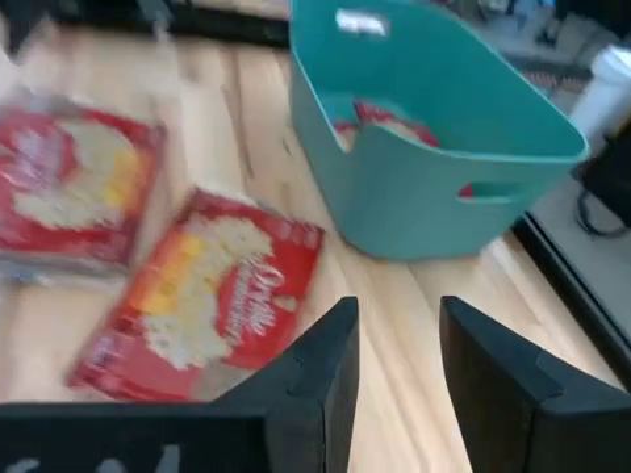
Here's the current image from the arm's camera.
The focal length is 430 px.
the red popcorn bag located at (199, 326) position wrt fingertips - 106 mm to the left, 78 mm down, 117 mm forward.
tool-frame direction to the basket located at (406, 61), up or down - Up.
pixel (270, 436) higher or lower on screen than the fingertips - Lower.
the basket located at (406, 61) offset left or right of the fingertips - 37 mm to the right.
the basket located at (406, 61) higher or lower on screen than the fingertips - Higher.
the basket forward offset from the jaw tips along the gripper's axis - 427 mm.
